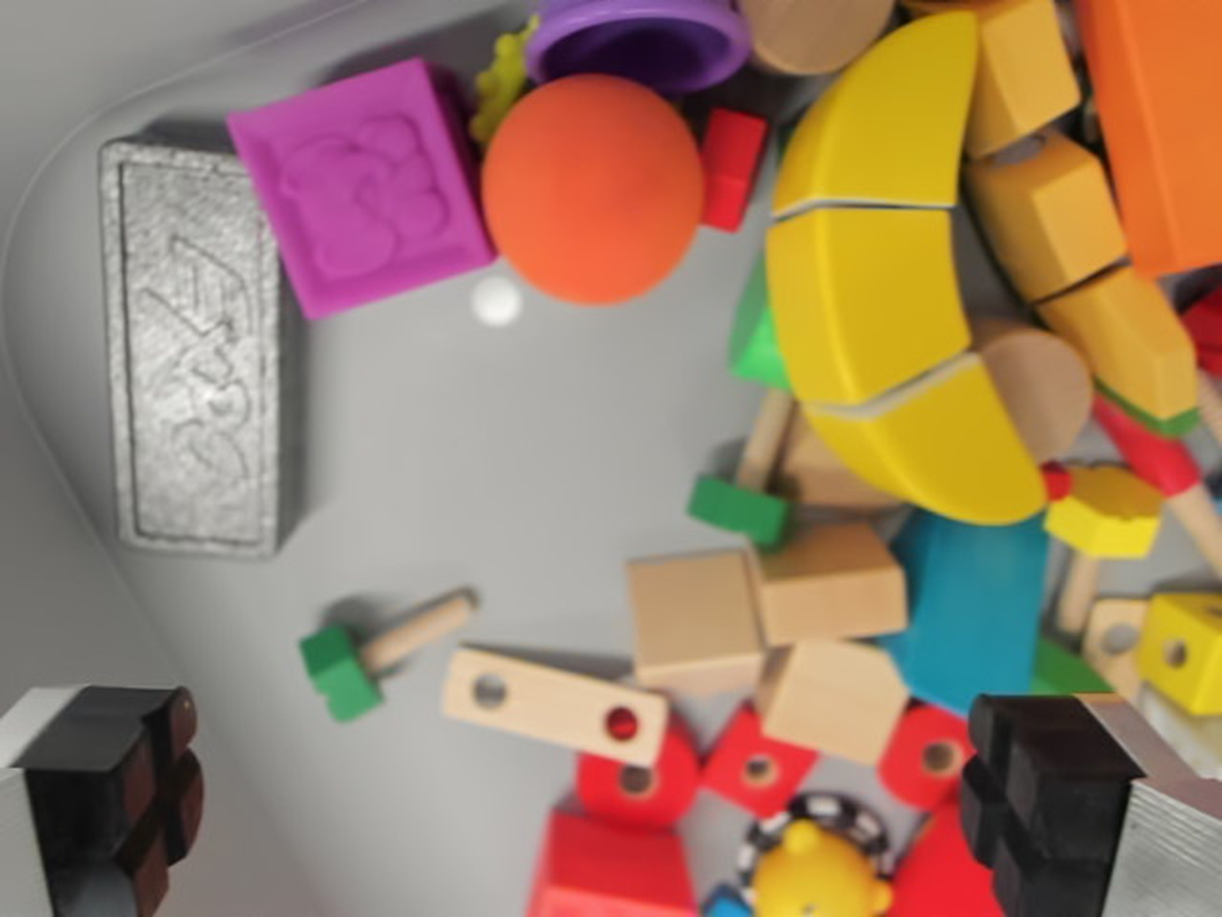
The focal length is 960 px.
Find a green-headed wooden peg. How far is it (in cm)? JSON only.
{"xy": [382, 654], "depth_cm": 33.2}
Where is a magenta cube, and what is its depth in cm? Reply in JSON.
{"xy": [363, 184], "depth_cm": 24.8}
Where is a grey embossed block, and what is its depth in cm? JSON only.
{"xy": [199, 354], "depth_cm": 28.5}
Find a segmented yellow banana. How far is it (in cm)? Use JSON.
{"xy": [888, 287], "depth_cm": 24.7}
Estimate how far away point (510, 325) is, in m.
0.31
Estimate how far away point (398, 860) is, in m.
0.38
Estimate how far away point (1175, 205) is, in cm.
25.0
